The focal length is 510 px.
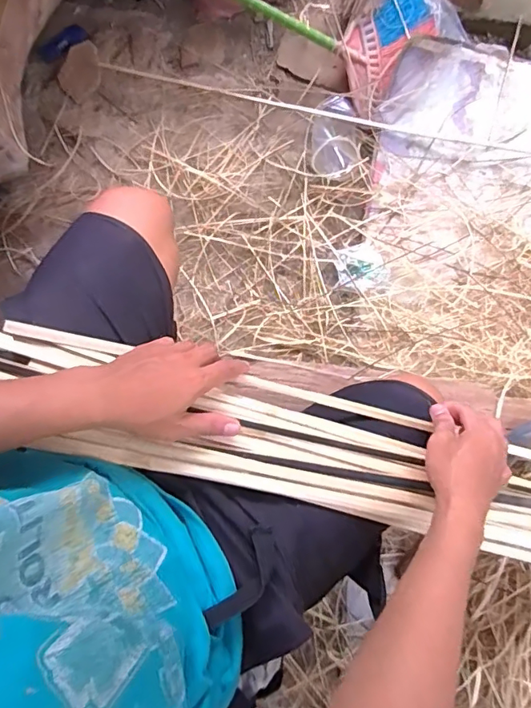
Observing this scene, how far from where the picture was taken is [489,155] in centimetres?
92.0

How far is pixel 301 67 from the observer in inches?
37.57

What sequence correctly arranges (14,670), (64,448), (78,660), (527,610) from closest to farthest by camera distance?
(14,670) < (78,660) < (64,448) < (527,610)

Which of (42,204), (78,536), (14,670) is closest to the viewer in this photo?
(14,670)

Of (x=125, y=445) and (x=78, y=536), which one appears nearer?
(x=78, y=536)

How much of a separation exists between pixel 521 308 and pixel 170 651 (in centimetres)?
76.0

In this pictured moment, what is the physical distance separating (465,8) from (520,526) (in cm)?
95.6

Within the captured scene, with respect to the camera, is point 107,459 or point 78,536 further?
point 107,459

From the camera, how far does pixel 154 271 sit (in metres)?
0.613

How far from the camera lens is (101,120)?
98.4 cm

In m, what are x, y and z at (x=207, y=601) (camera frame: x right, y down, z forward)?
(-0.048, 0.217, 0.494)

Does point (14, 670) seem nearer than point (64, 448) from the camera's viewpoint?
Yes

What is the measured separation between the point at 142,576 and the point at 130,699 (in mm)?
130

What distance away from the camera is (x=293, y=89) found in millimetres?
942

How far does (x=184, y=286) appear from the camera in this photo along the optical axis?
892 mm

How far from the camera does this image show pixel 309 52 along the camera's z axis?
0.949 m

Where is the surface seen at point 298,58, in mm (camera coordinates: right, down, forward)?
(69, -600, 958)

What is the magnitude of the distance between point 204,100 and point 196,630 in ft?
2.903

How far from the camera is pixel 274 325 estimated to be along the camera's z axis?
86.2cm

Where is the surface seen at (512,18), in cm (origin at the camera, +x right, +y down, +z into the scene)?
(49.3, -67.0, 90.0)

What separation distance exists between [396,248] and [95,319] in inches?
21.47

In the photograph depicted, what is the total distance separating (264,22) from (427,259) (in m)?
0.598

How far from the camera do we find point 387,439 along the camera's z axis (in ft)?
1.909
